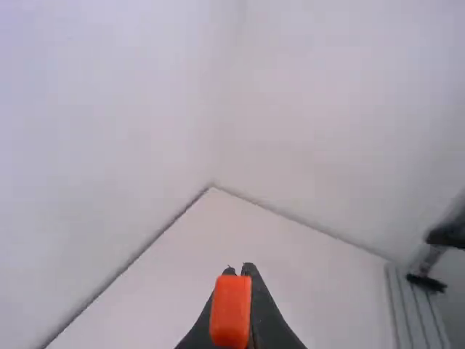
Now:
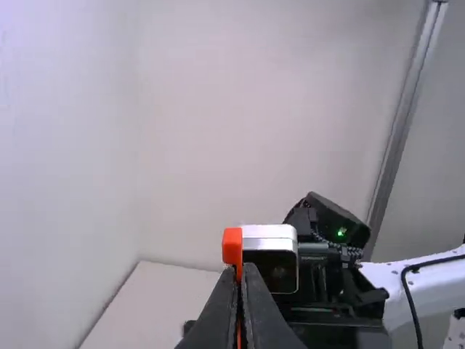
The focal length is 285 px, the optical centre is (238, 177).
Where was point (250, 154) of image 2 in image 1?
[347, 101]
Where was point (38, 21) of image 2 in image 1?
out of view
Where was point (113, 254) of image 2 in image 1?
[192, 171]
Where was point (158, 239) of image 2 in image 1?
[232, 170]
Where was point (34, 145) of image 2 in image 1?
[153, 43]
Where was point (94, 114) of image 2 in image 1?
[204, 26]
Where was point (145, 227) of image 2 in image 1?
[222, 155]
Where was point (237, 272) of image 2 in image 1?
on the gripper
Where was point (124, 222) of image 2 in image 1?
[206, 145]
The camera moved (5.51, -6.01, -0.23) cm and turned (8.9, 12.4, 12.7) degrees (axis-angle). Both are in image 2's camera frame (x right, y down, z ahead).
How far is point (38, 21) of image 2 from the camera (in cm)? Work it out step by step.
In image 1: out of view, so can't triangulate
Estimated depth ≈ 48.0 cm
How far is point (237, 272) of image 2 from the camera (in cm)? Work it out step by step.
In image 1: it moves with the camera, so can't triangulate
Estimated depth ≈ 8.5 cm
